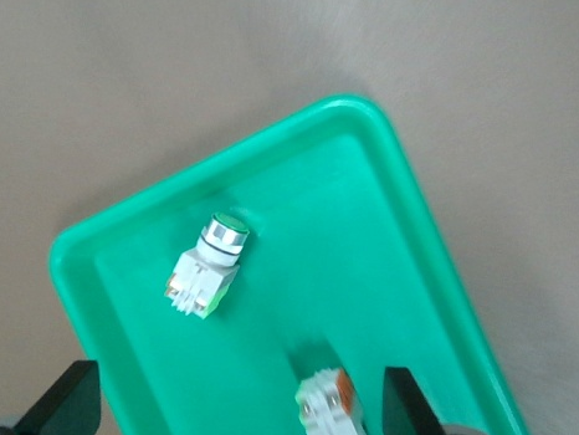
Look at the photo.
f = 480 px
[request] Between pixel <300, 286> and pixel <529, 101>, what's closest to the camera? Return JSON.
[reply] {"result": "pixel <529, 101>"}
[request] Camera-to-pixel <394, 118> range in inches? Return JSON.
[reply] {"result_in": 11.5}
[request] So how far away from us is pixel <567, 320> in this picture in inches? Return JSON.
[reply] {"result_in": 11.4}
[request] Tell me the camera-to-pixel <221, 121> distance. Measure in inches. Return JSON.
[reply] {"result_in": 12.4}
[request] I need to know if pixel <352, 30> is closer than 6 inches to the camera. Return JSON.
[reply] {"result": false}
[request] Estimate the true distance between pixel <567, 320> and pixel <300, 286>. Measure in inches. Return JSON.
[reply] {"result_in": 6.3}
